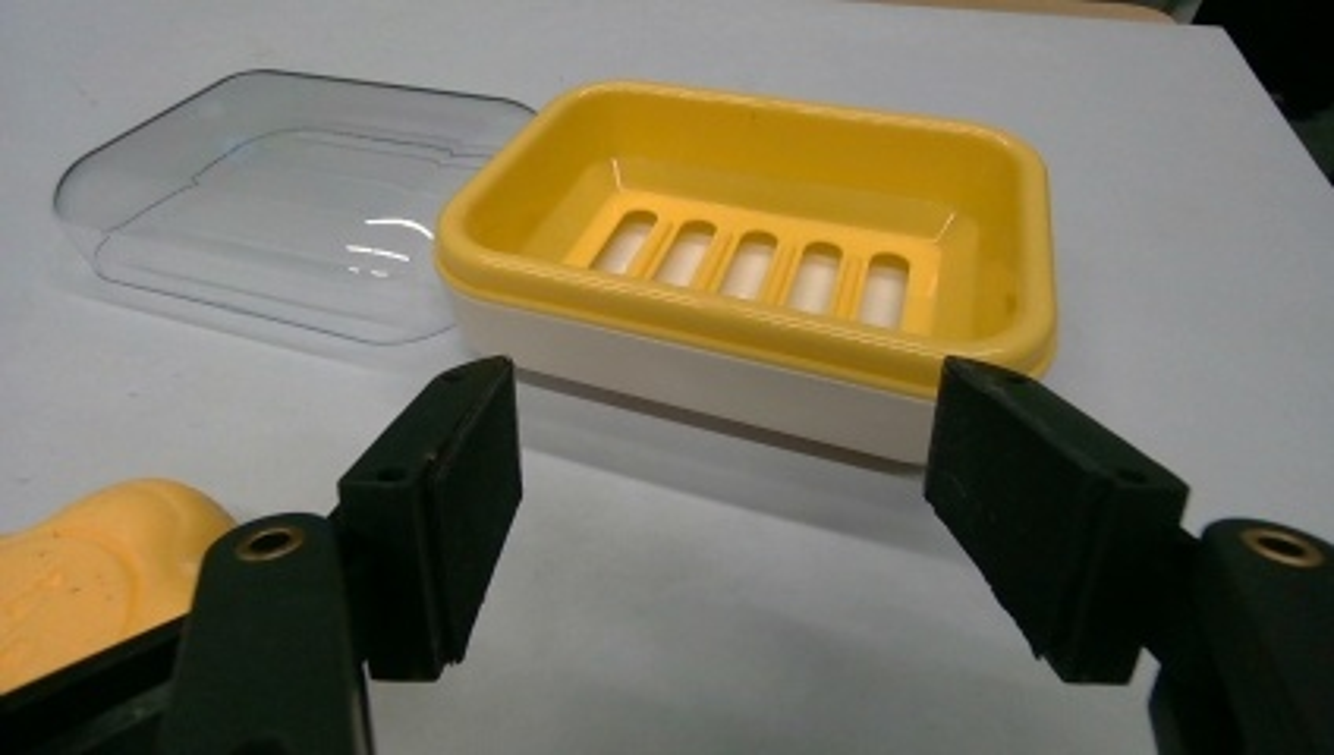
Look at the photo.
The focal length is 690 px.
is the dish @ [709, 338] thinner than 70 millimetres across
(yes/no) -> no
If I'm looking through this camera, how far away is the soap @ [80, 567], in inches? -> 3.8 inches
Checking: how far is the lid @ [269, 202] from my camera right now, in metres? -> 0.225 metres
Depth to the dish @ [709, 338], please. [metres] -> 0.129 metres
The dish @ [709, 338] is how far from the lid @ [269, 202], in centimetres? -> 17.7 centimetres
